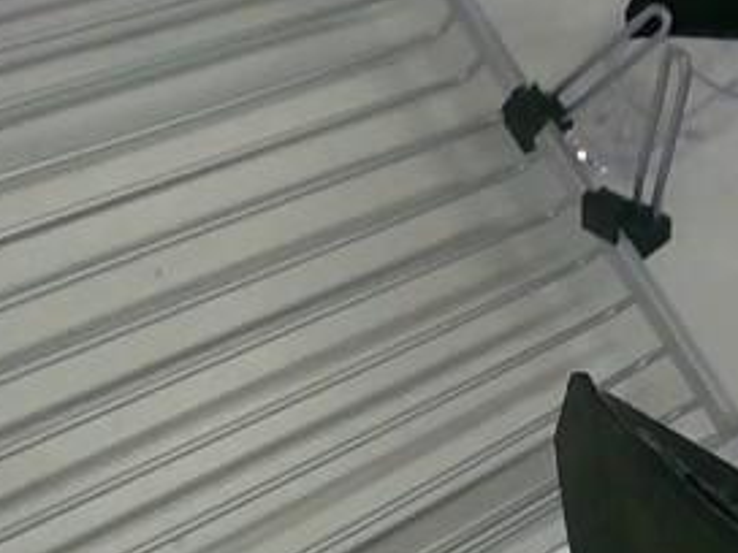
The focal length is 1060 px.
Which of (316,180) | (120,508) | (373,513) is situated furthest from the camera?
(316,180)

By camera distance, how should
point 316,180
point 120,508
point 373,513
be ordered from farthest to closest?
point 316,180, point 373,513, point 120,508

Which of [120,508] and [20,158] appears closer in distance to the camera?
[120,508]

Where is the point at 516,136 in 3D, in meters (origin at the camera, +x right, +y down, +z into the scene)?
(0.060, -0.057, 0.442)

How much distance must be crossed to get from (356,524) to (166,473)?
0.076m

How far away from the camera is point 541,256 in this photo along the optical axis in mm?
494

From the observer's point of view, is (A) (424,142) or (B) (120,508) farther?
(A) (424,142)

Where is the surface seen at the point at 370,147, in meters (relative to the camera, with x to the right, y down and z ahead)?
(0.000, -0.059, 0.486)

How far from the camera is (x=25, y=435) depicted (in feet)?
1.248

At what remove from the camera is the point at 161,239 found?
43.0cm

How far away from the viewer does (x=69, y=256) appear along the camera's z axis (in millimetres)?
414

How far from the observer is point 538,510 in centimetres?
44.0

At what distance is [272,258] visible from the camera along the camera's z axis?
1.461 ft

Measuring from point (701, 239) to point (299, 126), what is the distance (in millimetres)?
209

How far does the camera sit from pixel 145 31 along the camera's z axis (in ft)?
1.540

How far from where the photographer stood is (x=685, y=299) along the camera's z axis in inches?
20.27

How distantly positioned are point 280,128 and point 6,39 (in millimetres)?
124

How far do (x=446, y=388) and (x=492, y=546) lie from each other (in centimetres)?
6.7

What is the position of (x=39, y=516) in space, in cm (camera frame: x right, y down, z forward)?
(-11.8, 8.6, 36.9)

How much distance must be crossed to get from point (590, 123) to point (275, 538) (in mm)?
256

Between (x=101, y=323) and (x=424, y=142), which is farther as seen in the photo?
(x=424, y=142)

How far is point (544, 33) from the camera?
551 mm

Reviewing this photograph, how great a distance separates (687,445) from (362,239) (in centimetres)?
34.9
